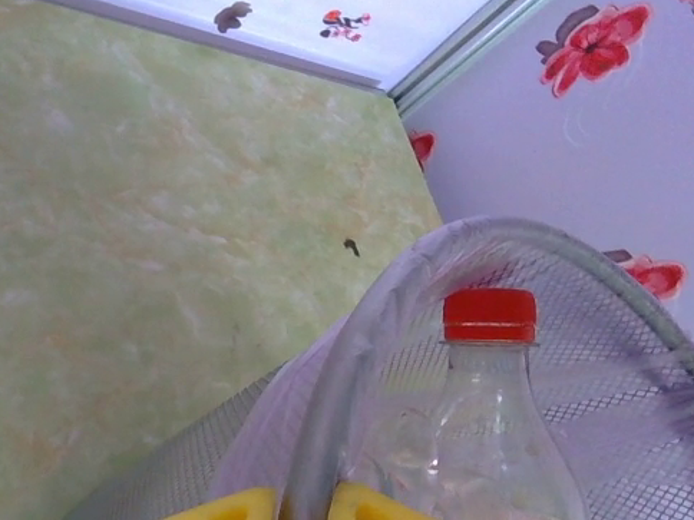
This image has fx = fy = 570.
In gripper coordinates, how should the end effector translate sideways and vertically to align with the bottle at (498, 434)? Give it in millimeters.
right 65 mm and down 53 mm

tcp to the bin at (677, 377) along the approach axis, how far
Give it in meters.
0.123 m

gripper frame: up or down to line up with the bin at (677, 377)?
down

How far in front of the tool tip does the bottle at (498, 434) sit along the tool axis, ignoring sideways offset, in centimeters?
7.1 cm

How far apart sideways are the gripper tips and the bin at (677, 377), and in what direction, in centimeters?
right 15.9 cm

